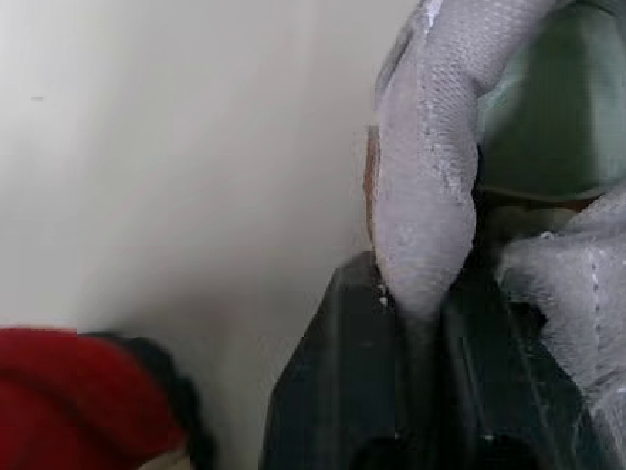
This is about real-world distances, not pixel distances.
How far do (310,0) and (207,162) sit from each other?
1.58 inches

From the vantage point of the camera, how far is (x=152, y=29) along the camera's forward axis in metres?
0.122

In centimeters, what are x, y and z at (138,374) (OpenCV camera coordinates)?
(-2.8, 2.3, 9.3)

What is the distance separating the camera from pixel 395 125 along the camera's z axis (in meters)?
0.070

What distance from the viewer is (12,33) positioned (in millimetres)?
128

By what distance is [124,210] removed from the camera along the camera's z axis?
118mm

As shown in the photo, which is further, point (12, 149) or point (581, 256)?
point (12, 149)

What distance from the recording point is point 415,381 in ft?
0.240

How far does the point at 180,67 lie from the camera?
0.392 feet

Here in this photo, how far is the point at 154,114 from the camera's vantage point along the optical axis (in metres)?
0.119

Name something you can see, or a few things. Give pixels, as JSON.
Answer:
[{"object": "small red shoe", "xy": [23, 435]}]

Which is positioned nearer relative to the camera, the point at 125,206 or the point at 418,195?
the point at 418,195

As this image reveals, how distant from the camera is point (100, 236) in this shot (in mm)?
119

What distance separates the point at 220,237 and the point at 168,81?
0.117 feet

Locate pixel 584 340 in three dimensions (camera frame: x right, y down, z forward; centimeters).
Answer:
(3.4, 1.3, 6.8)
